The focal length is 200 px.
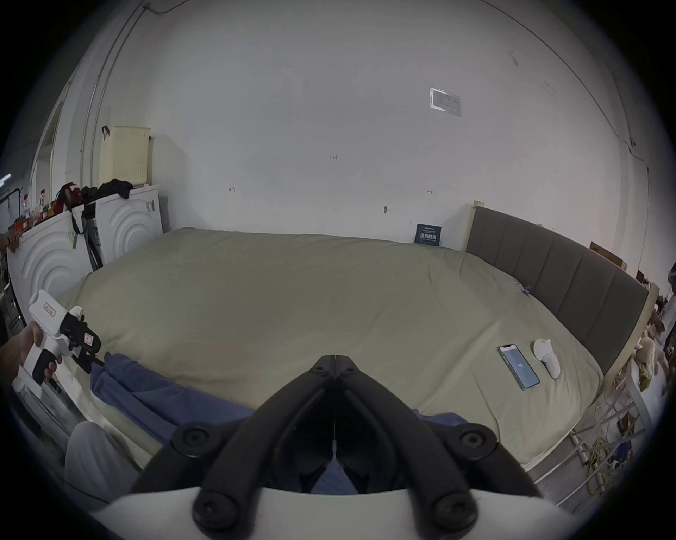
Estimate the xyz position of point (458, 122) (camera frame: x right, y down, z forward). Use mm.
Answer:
(757, -935, 881)

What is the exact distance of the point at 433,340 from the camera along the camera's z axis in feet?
1.342

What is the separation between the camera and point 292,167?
1.047 m

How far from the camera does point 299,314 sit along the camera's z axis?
461mm

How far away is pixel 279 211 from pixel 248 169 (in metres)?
0.330

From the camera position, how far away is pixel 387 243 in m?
1.072

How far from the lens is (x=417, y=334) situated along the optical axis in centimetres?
42.6

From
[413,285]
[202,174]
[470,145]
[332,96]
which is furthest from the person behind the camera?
[202,174]

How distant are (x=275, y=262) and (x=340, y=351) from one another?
461 mm

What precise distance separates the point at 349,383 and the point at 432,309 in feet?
1.699

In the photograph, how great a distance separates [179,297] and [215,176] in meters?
0.979

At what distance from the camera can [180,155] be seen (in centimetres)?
96.6

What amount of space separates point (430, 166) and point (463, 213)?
38.6 cm

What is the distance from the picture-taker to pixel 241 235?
101.5 centimetres

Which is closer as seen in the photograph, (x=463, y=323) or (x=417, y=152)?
(x=463, y=323)

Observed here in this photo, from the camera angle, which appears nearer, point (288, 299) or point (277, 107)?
point (288, 299)

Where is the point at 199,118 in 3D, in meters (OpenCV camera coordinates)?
(-0.936, -1.027, 0.869)

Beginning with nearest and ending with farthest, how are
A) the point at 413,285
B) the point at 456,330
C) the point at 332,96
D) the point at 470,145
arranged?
the point at 456,330, the point at 413,285, the point at 332,96, the point at 470,145

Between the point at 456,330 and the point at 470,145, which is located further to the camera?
the point at 470,145

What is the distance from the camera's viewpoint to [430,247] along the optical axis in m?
1.109

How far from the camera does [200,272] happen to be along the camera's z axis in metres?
0.593

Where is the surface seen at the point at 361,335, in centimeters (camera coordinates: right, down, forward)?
(5.0, 14.1, 41.9)

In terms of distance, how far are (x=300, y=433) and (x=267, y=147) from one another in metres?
1.289
